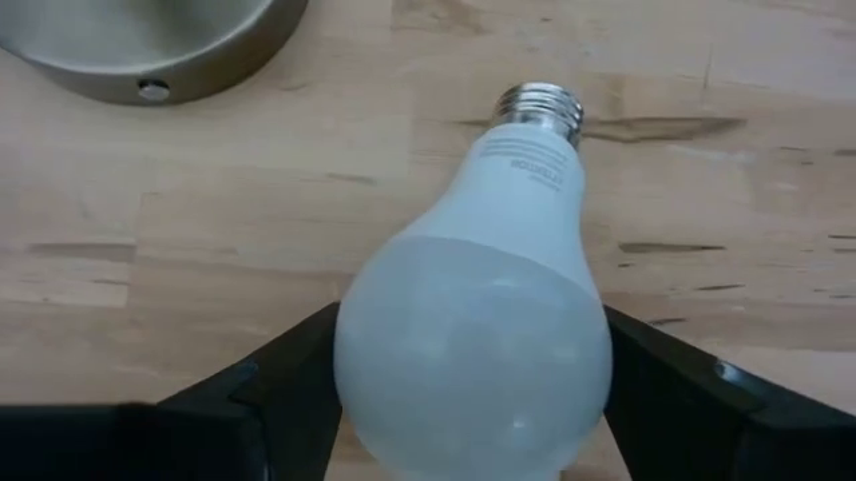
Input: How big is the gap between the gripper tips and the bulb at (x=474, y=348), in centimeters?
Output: roughly 4 centimeters
